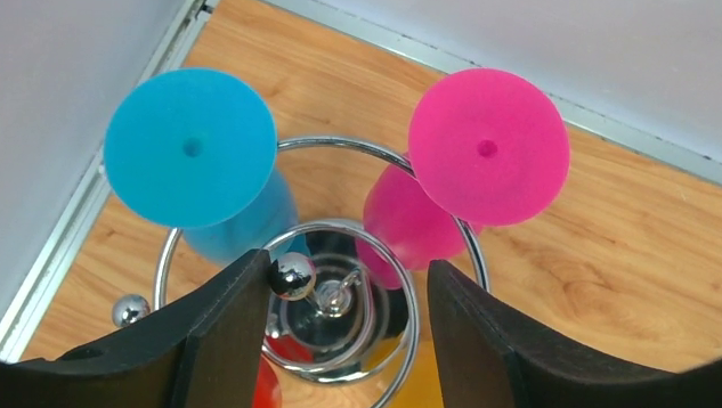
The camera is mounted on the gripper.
- Is it pixel (x=655, y=359) or pixel (x=445, y=280) that's closer to the camera?
- Pixel (x=445, y=280)
- ok so the central post at (x=291, y=276) and pixel (x=597, y=326), which one is further away from the camera in this shot
- Pixel (x=597, y=326)
- camera to pixel (x=657, y=242) distance pls
(Unit: millimetres)
- 470 millimeters
- What's nearer the camera in this picture, pixel (x=355, y=19) or pixel (x=32, y=301)?
- Pixel (x=32, y=301)
